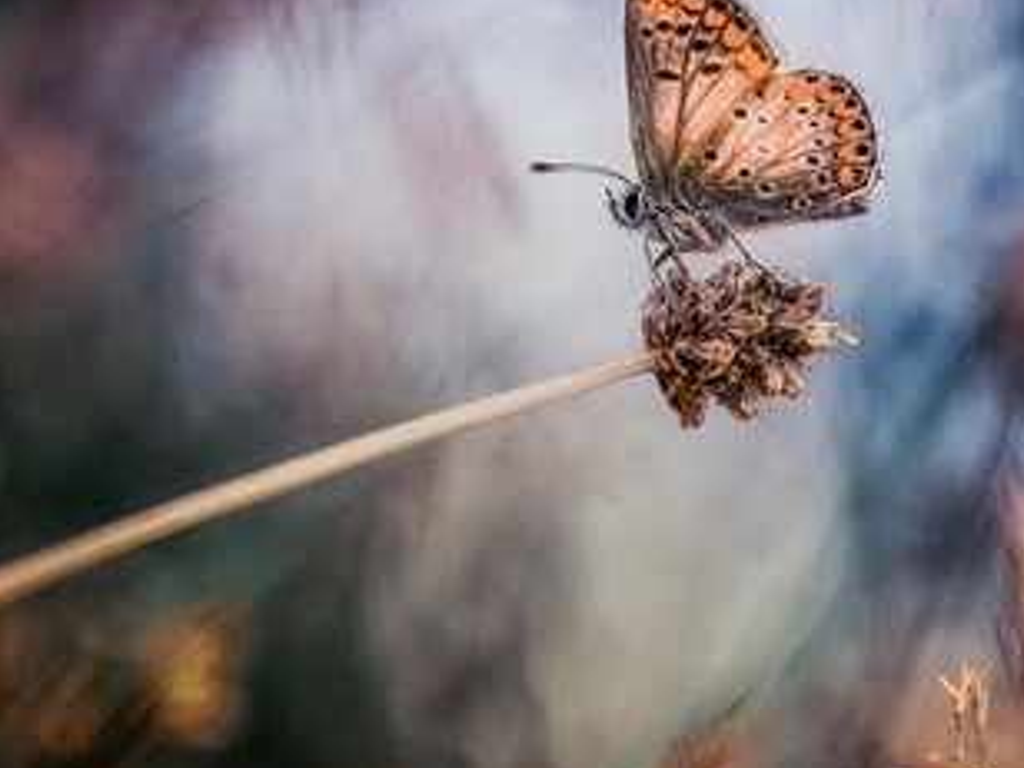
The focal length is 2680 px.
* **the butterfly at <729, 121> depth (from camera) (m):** 0.174
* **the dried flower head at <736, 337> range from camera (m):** 0.148
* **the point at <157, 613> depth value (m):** 0.186
